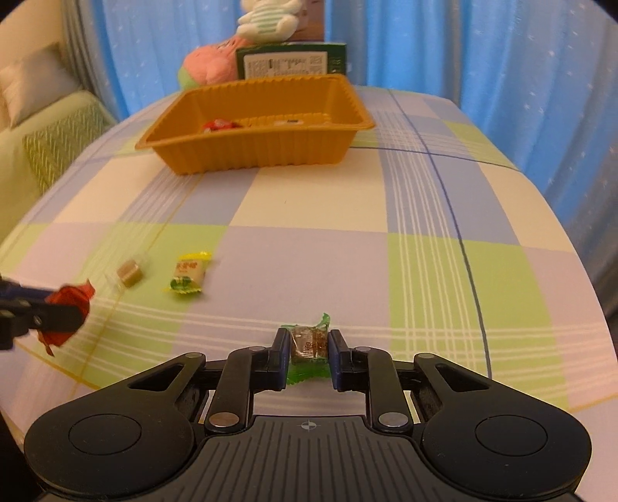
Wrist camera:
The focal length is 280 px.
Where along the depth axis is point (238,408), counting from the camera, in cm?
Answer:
6.1 centimetres
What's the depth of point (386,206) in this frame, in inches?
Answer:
11.0 inches
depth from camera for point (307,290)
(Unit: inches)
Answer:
8.4 inches
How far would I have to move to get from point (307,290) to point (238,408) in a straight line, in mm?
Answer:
154 millimetres
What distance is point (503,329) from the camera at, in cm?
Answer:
18.2 centimetres
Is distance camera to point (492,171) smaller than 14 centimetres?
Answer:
no
